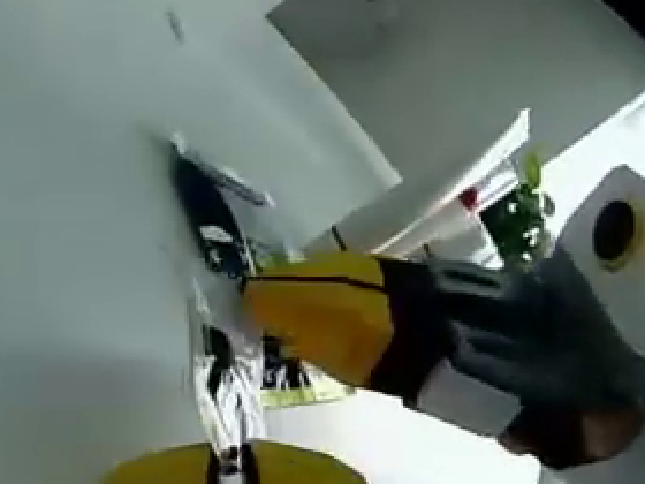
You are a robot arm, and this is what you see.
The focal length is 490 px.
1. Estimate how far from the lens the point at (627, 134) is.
2.379m
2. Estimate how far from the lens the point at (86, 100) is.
0.210m
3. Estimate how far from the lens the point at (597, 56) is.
2.512m
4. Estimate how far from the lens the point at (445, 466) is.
0.400m
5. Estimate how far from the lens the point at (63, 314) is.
0.135m
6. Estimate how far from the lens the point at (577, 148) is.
2.472m
